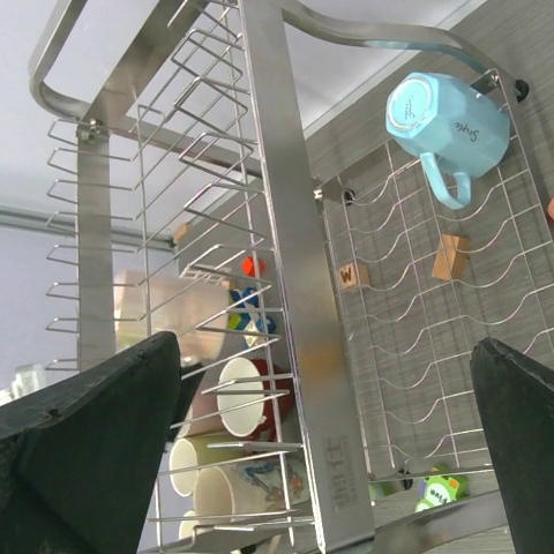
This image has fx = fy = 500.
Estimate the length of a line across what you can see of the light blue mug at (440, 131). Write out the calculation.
Real size ≈ 12.4 cm
Edges: (390, 93), (490, 169)
Apparent size = √((490 - 390)² + (169 - 93)²) = 126 px
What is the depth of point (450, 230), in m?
0.590
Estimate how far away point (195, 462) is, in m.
0.713
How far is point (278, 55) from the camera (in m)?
0.267
